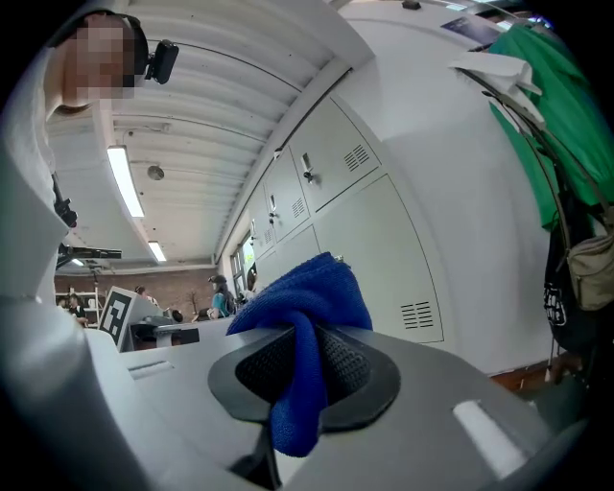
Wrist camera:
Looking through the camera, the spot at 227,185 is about 6 feet away.
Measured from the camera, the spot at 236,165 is 6 feet away.
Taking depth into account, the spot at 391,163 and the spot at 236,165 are 7 feet apart.
